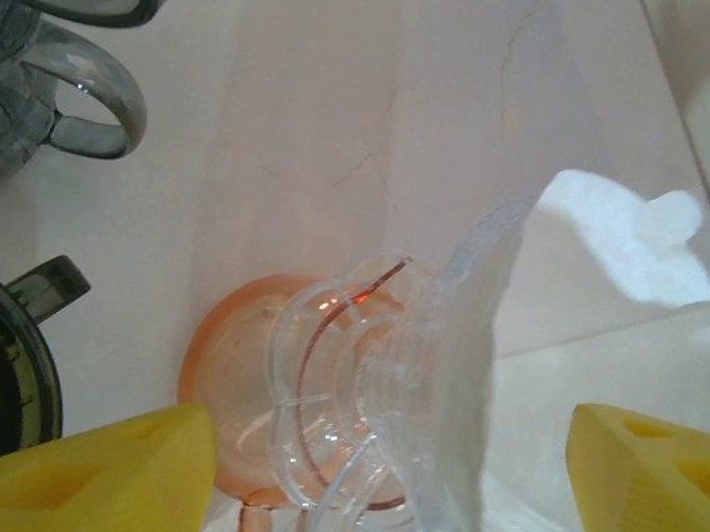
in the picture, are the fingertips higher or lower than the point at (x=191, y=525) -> higher
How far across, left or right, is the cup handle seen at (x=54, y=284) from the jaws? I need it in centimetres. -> 9.6 cm left
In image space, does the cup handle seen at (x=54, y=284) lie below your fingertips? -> no
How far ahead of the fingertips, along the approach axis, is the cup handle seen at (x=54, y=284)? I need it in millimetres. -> around 59 mm
